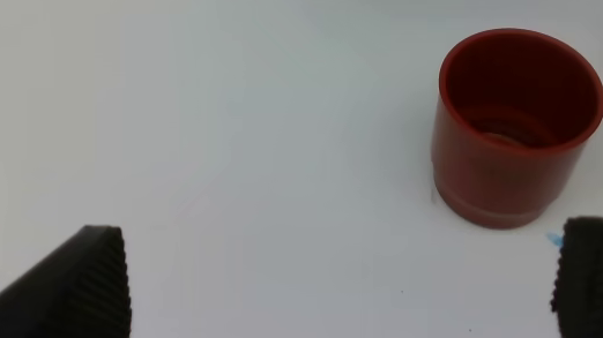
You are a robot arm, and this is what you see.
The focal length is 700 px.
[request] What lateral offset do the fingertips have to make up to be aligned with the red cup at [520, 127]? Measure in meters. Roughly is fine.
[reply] right 0.12 meters
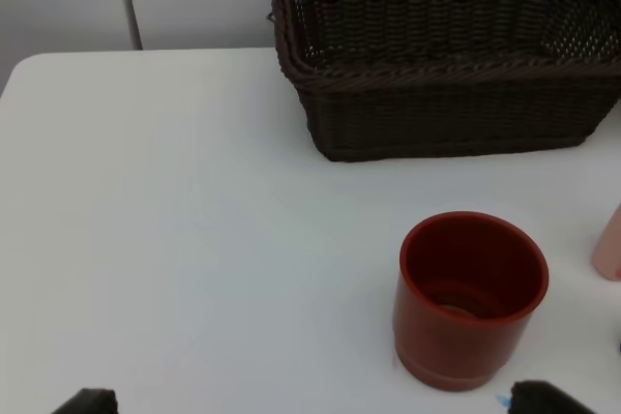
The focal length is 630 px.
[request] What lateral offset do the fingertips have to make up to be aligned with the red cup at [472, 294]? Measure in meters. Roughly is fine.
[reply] right 0.12 meters
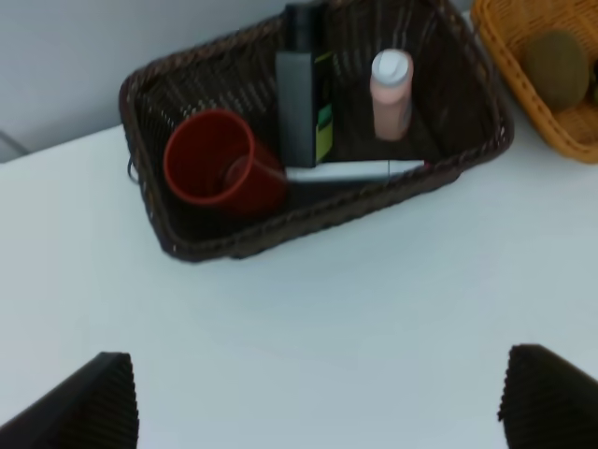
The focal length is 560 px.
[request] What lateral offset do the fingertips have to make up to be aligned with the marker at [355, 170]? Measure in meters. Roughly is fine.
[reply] right 0.05 meters
